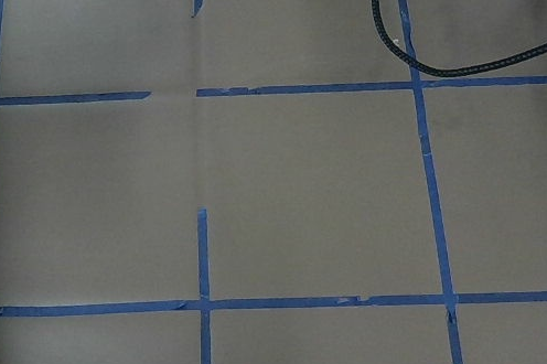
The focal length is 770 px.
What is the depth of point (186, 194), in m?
0.833
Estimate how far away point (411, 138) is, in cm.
84.9
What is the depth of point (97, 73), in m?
0.903
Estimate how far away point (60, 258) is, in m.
0.812
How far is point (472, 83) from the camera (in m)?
0.870
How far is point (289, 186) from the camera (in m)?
0.834
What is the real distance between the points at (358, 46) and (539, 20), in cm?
21.3
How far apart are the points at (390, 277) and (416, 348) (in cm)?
7.2
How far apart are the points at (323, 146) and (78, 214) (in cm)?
27.7
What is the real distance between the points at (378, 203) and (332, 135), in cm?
9.0
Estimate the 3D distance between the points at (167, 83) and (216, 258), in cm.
21.4
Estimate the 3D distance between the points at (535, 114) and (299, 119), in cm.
26.0
